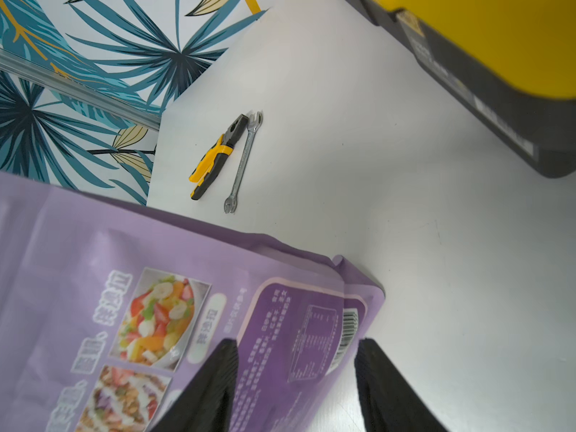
Measured left/right from the fingertips, the yellow-handled pliers located at (206, 171) sit six inches to the left.
Laterally, the lilac pouch located at (103, 291) lies away from the gripper tips by three inches to the left.
To touch the wrench located at (257, 117), the robot must shift its gripper two inches to the left, two inches up and thirteen inches forward.
The up/down offset of the lilac pouch located at (103, 291) from the tool axis, in the gripper's frame, is one inch up.
Depth-wise, along the approach, the yellow-handled pliers located at (206, 171) lie in front of the fingers by thirteen inches.
